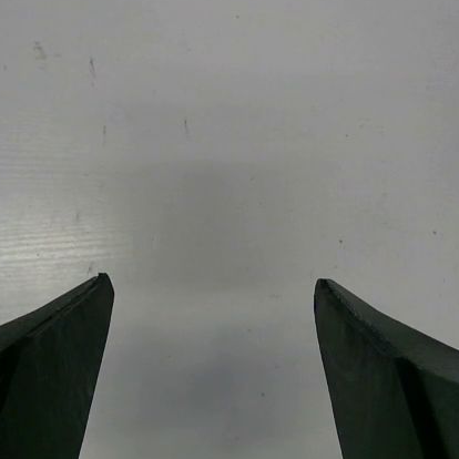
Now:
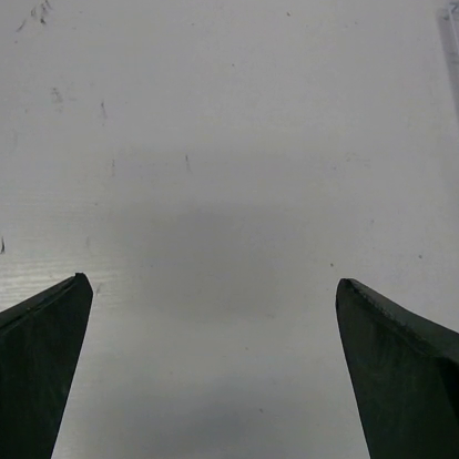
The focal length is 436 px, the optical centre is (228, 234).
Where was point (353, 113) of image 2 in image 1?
[369, 73]
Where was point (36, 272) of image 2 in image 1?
[21, 250]
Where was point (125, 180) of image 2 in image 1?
[118, 148]
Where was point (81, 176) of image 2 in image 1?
[69, 144]
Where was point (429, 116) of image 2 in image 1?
[452, 78]
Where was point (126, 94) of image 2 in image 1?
[118, 50]
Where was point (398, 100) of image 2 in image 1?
[419, 58]
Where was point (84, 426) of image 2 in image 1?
hidden
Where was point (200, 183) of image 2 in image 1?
[200, 152]
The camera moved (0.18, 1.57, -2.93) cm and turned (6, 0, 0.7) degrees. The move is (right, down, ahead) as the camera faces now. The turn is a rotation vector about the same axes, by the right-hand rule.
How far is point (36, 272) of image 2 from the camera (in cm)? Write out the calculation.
Same point in image 1: (21, 250)
Lens distortion: small
Without the rotation = (21, 250) rotated by (-6, 0, -0.7) degrees = (19, 299)
Parallax in y = 299 - 272 = 27 px
Pixels from centre = 299 - 234 = 65 px
Depth = (focal length * move down - pixels from centre * move ahead) / parallax = (436 * 1.57 - 65 * (-2.93)) / 27 = (684.52 - (-190.45)) / 27 = 874.97 / 27 = 32.4 cm
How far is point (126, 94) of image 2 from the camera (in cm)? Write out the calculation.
Same point in image 1: (118, 50)
Lens distortion: small
Without the rotation = (118, 50) rotated by (-6, 0, -0.7) degrees = (120, 103)
Parallax in y = 103 - 94 = 9 px, too small to triangulate
Depth ≈ 38.8 cm
